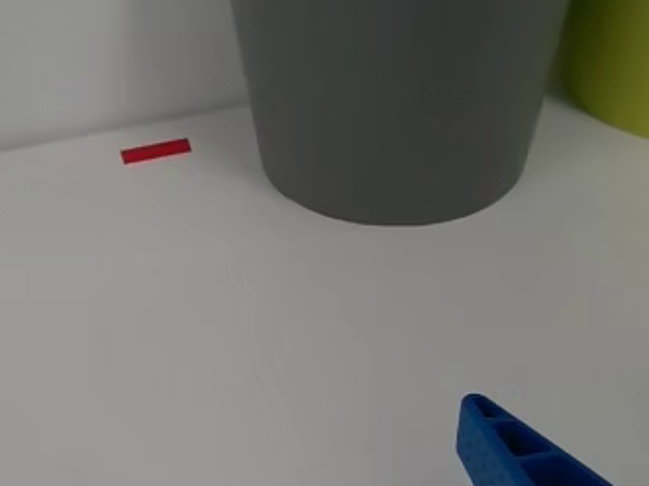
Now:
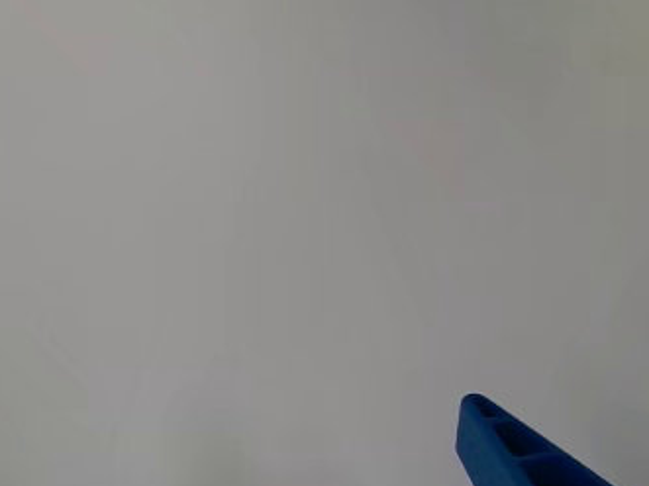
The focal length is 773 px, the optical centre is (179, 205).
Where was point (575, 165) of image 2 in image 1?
out of view
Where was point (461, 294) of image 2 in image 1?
out of view
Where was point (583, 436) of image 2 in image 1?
out of view
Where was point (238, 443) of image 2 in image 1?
out of view
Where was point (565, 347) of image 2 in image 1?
out of view
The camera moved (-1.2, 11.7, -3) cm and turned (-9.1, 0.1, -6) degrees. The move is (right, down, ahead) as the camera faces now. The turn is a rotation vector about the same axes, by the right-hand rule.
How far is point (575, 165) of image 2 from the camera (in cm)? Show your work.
Same point in image 1: out of view, so can't triangulate
Depth by eye ≈ 28.7 cm
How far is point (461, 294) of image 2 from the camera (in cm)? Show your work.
Same point in image 1: out of view, so can't triangulate
Depth by eye ≈ 24.5 cm
